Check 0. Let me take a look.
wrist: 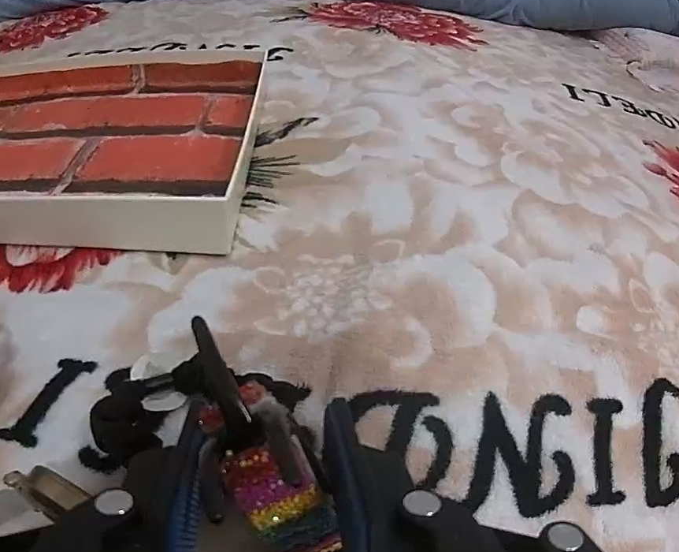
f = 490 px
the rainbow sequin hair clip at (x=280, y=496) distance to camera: 0.103 meters
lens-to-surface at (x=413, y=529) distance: 0.070 meters
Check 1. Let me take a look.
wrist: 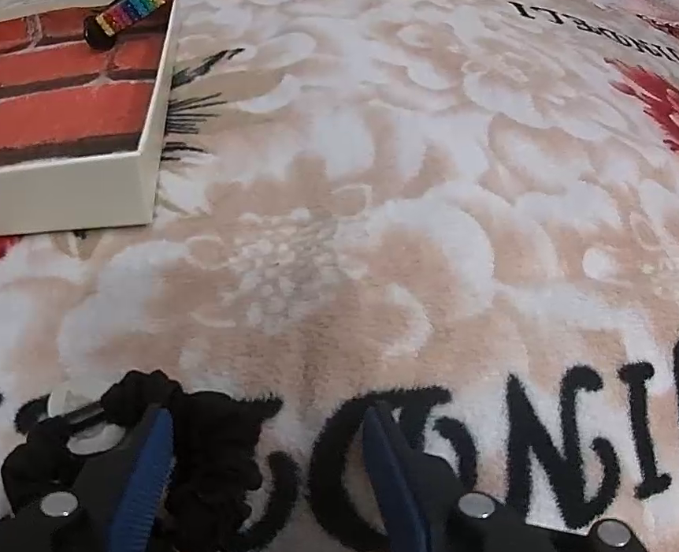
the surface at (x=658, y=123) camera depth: 0.305 meters
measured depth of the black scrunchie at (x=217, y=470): 0.112 meters
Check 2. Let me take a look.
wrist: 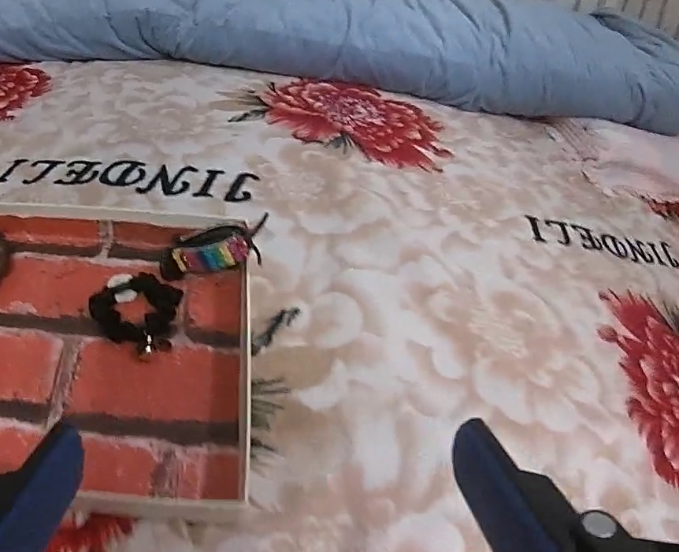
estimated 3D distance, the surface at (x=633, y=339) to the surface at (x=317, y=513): 0.372 meters
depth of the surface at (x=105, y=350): 0.303 meters
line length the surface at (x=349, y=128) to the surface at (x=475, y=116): 0.283 meters
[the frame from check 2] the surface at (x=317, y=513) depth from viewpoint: 0.259 meters
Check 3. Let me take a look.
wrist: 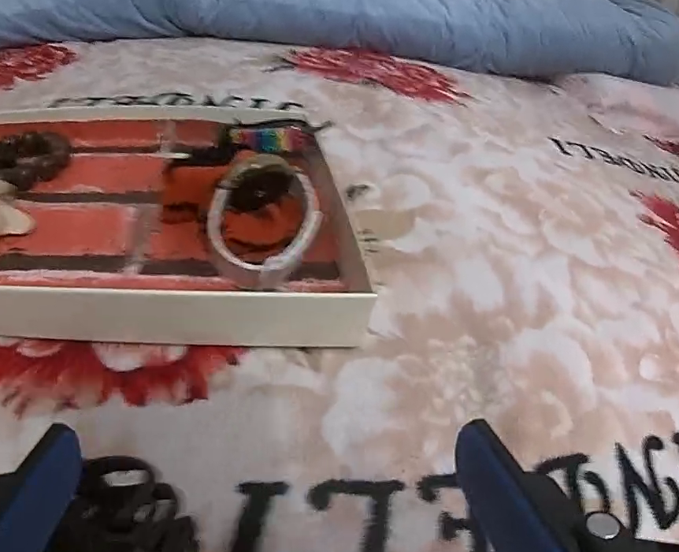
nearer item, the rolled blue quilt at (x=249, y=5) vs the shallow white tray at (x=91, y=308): the shallow white tray
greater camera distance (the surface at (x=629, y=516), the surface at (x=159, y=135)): the surface at (x=159, y=135)
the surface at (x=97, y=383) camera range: 0.192 meters
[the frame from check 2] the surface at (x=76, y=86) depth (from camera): 0.602 meters
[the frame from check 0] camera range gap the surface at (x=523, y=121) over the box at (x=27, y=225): 0.169 meters
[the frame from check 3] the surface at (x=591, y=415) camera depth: 0.219 meters
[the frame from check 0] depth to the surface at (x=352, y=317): 0.212 meters
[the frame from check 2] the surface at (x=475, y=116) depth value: 0.787 meters
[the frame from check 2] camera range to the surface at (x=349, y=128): 0.631 meters
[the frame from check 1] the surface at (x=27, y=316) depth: 0.145 meters
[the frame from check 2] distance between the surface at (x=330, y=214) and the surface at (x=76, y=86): 0.455 meters
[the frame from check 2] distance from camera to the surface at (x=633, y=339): 0.436 meters
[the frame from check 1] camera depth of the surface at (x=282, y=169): 0.207 meters
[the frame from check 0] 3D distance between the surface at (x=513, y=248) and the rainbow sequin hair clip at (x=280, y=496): 0.197 meters
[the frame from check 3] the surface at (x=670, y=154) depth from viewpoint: 0.690 meters
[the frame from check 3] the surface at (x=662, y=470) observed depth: 0.194 meters
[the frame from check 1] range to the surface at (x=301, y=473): 0.122 meters
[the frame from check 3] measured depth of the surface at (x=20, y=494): 0.070 meters
